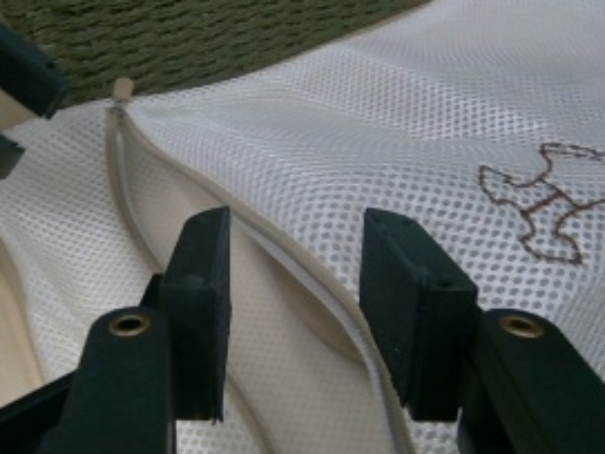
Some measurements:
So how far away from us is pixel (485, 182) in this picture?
19.3 centimetres
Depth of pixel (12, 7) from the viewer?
21.4 centimetres
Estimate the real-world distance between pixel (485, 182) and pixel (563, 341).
13.3 centimetres
